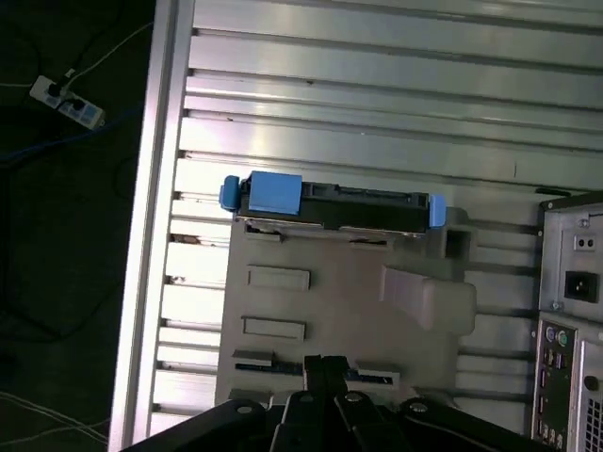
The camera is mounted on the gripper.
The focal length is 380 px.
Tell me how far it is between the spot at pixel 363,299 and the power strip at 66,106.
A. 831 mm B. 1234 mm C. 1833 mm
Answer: B
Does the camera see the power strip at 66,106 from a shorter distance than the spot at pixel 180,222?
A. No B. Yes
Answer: A
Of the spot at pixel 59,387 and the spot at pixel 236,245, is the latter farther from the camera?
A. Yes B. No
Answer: B
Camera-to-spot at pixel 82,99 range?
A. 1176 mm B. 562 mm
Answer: A
